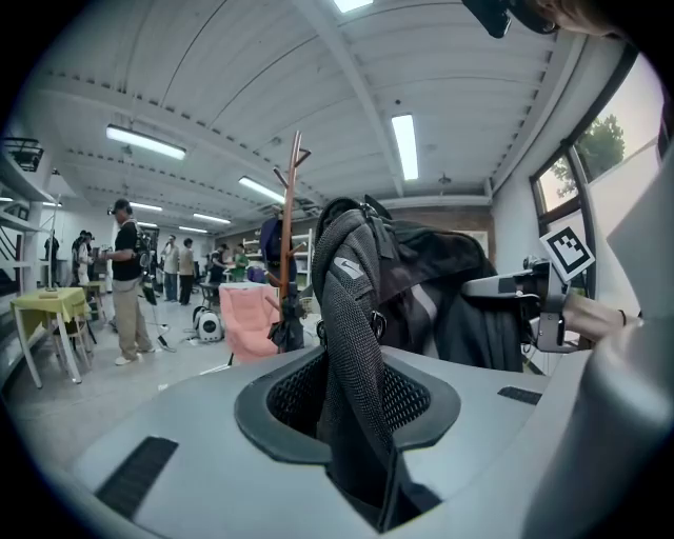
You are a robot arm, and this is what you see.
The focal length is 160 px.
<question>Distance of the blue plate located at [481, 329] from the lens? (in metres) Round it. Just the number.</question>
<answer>Not in the image.</answer>
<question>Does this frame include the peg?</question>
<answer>Yes.</answer>
